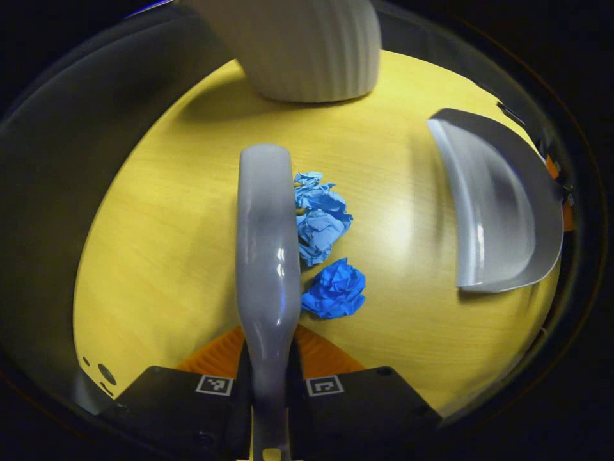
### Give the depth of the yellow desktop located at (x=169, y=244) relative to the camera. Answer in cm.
15.7cm

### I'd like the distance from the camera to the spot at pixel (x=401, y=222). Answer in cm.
14.8cm

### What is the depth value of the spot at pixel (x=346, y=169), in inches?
6.5in

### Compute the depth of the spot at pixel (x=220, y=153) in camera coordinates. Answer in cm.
18.0cm

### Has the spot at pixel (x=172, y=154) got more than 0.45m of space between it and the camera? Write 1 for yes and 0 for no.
0

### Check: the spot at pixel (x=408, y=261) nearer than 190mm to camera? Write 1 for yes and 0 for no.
1

